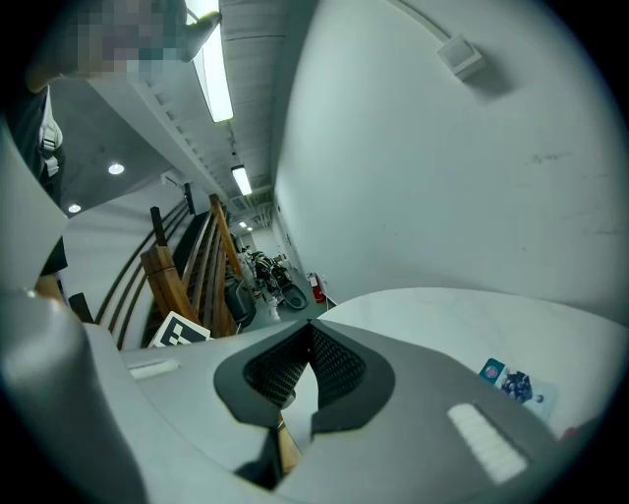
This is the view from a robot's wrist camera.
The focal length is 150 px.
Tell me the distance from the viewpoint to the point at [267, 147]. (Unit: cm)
201.3 cm.
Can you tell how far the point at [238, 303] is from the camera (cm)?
196.0 cm.
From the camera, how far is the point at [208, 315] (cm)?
118.3 cm.
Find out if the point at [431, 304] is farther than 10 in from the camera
Yes.
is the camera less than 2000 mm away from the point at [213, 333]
Yes.
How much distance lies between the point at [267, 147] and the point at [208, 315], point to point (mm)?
2387 mm.
